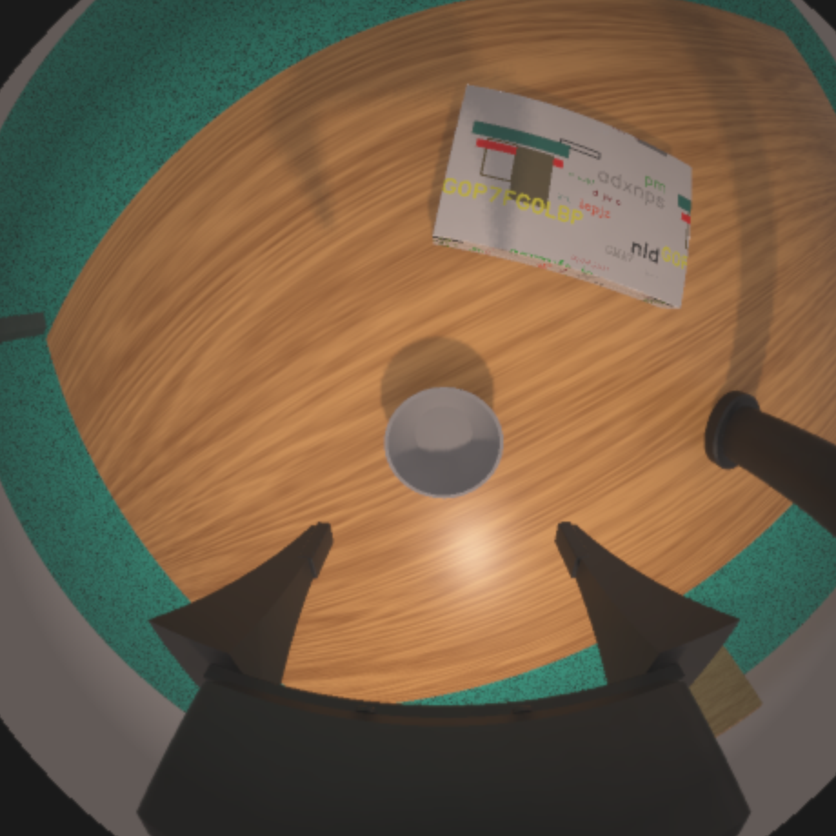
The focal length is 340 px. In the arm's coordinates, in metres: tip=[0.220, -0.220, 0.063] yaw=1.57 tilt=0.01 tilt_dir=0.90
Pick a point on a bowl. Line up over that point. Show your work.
Bowl: pixel (444, 442)
Spot straight below the gripper: (442, 429)
Offset right in the picture: about 0.002 m
Offset up in the picture: about -0.011 m
Picture right, in the arm's axes = (cos(yaw), sin(yaw)) = (cos(1.57), sin(1.57)) = (0.001, 1.000)
Picture up, in the arm's axes = (-sin(yaw), cos(yaw)) = (-1.000, 0.001)
Move = offset right * picture right + offset up * picture up = 0.002 * (0.001, 1.000) + (-0.011) * (-1.000, 0.001) = (0.011, 0.002) m
New position = tip + move = (0.220, -0.220) + (0.011, 0.002) = (0.231, -0.218) m
Distance to move = sqrt(0.011^2 + 0.002^2) = 0.011 m
Lined up before the move (within 0.02 m)? 0.011 < 0.02, so yes
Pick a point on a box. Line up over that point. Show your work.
Box: pixel (566, 197)
Spot straight below the gripper: (442, 429)
Offset right in the picture: about 0.093 m
Offset up in the picture: about 0.190 m
Picture right, in the arm's axes = (cos(yaw), sin(yaw)) = (cos(1.57), sin(1.57)) = (0.001, 1.000)
Picture up, in the arm's axes = (-sin(yaw), cos(yaw)) = (-1.000, 0.001)
Move = offset right * picture right + offset up * picture up = 0.093 * (0.001, 1.000) + 0.190 * (-1.000, 0.001) = (-0.190, 0.093) m
New position = tip + move = (0.220, -0.220) + (-0.190, 0.093) = (0.030, -0.127) m
Distance to move = sqrt((-0.190)^2 + 0.093^2) = 0.212 m
Lined up before the move (within 0.02 m)? 0.212 >= 0.02, so no
